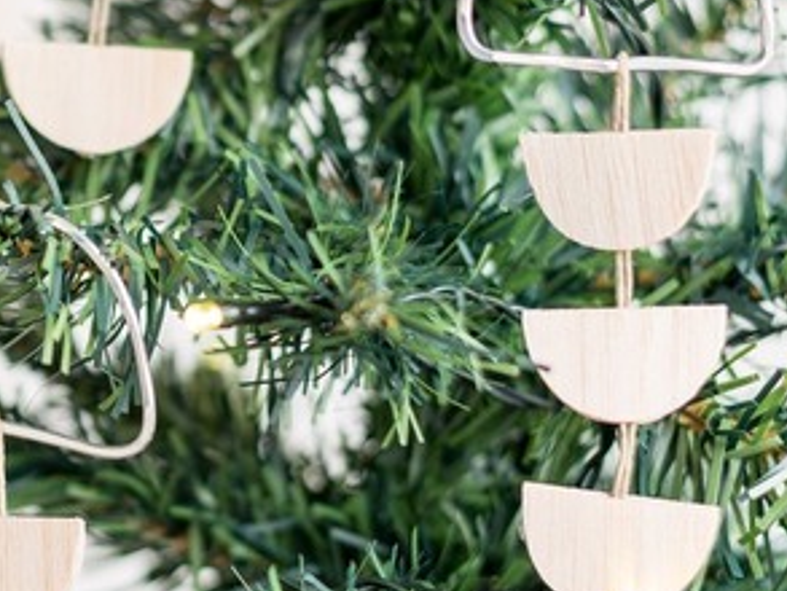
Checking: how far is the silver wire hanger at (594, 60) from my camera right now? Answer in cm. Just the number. 55.7
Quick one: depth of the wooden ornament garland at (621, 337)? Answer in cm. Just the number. 54.5
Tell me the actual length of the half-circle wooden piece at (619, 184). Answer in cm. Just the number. 3.3
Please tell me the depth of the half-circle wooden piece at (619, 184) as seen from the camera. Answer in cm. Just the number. 55.0
